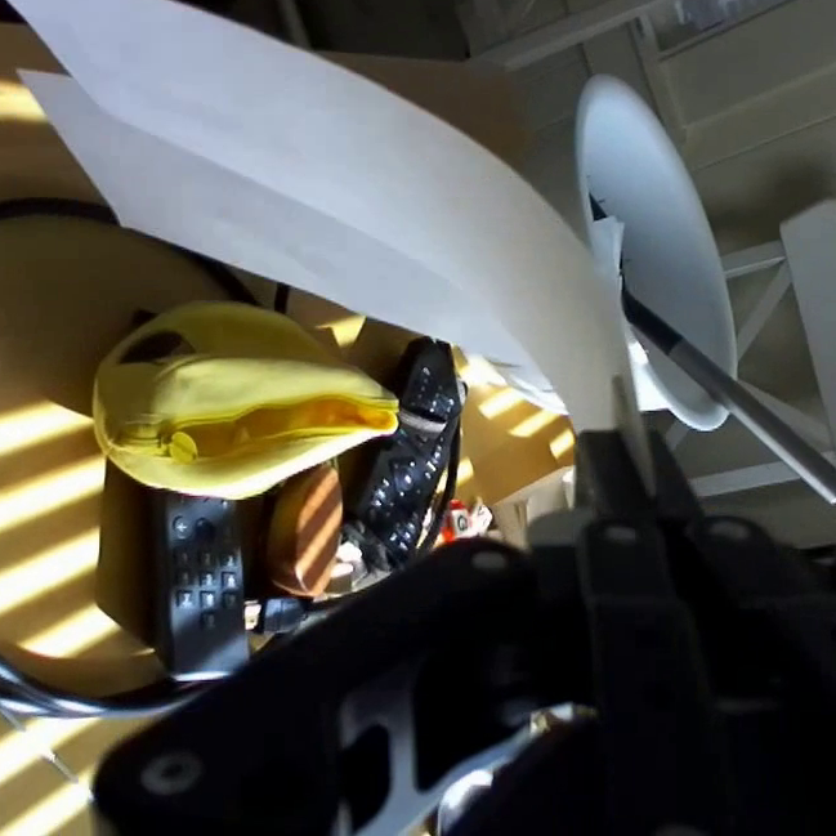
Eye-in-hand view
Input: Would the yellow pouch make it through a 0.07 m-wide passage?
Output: no
